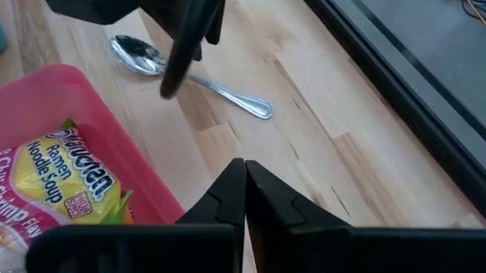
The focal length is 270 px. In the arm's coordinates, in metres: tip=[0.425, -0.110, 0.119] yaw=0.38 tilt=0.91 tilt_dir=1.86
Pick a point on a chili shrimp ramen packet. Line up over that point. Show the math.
Chili shrimp ramen packet: pixel (38, 187)
Spot straight below the gripper: (213, 230)
Error right in the image ≈ -0.111 m
Error up in the image ≈ 0.010 m
Image right, in the arm's axes = (cos(yaw), sin(yaw)) = (cos(0.38), sin(0.38)) = (0.929, 0.371)
Image up, in the arm's axes = (-sin(yaw), cos(yaw)) = (-0.371, 0.929)
Move = error right · image right + error up · image up = -0.111 · (0.929, 0.371) + 0.010 · (-0.371, 0.929) = (-0.107, -0.032) m
Goal = tip + move = (0.425, -0.110) + (-0.107, -0.032) = (0.318, -0.142) m
Length of the move = √((-0.107)² + (-0.032)²) = 0.112 m
Lined up already (within 0.02 m)? 0.112 ≥ 0.02, so no
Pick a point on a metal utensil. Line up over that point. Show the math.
Metal utensil: pixel (139, 56)
Spot straight below the gripper: (213, 230)
Error right in the image ≈ -0.080 m
Error up in the image ≈ 0.157 m
Image right, in the arm's axes = (cos(yaw), sin(yaw)) = (cos(0.38), sin(0.38)) = (0.929, 0.371)
Image up, in the arm's axes = (-sin(yaw), cos(yaw)) = (-0.371, 0.929)
Move = error right · image right + error up · image up = -0.080 · (0.929, 0.371) + 0.157 · (-0.371, 0.929) = (-0.133, 0.116) m
Goal = tip + move = (0.425, -0.110) + (-0.133, 0.116) = (0.292, 0.006) m
Length of the move = √((-0.133)² + 0.116²) = 0.176 m
Lined up already (within 0.02 m)? 0.176 ≥ 0.02, so no
